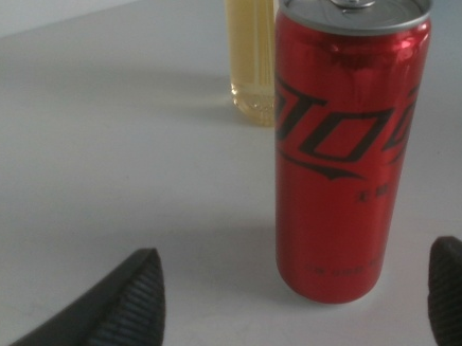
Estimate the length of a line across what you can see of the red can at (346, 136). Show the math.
Physical size ≈ 5.0 cm
Endpoints: (276, 134), (407, 139)
Size in pixels = sqrt((407 - 276)^2 + (139 - 134)^2) = 131 px
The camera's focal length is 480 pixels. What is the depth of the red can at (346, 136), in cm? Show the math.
Distance from the camera = focal length * physical size / size in pixels = 480 * 5.0 / 131 = 18.3 cm
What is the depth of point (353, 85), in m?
0.16
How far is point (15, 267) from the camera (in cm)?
25.6
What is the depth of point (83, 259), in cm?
26.0
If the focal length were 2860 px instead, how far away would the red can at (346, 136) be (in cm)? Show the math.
Distance from the camera = focal length * physical size / size in pixels = 2860 * 5.0 / 131 = 109.2 cm
